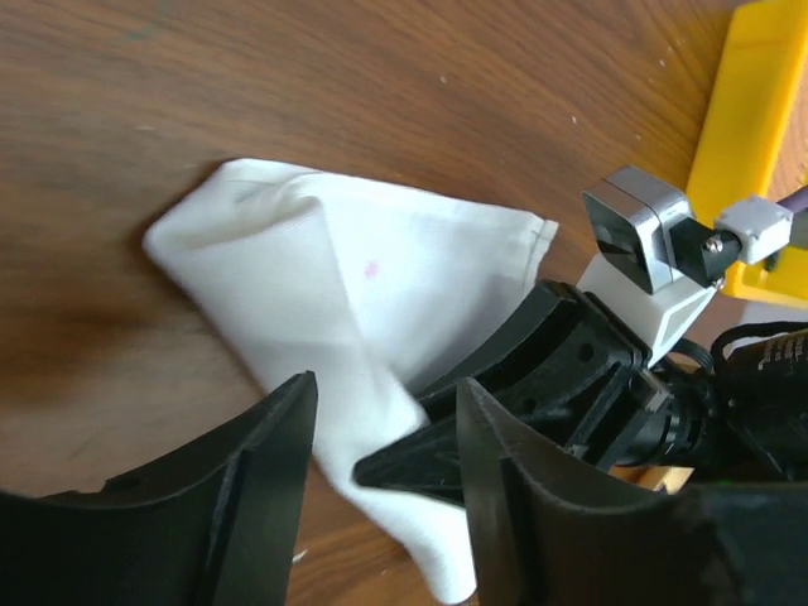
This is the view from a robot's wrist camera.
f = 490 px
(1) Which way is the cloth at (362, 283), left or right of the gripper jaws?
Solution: left
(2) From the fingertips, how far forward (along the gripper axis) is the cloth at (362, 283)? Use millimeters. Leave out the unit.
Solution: 71
